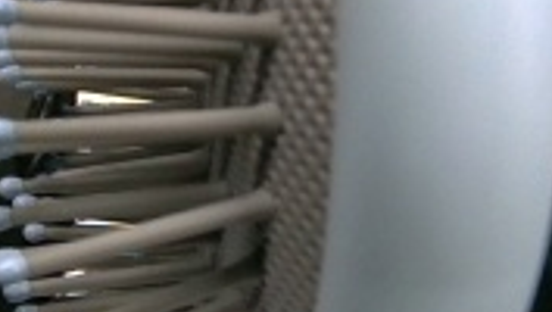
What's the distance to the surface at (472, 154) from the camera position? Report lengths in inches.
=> 2.2
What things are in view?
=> A brush with pale-tipped beige bristles, a bumpy brown pad and a smooth white edge is in view.
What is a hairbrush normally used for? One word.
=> Grooming
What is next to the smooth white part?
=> A textured brown pad is next to the smooth white part.
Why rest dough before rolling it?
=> To relax the gluten
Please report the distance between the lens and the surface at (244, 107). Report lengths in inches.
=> 2.8
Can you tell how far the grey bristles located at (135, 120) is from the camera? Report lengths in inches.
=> 2.7
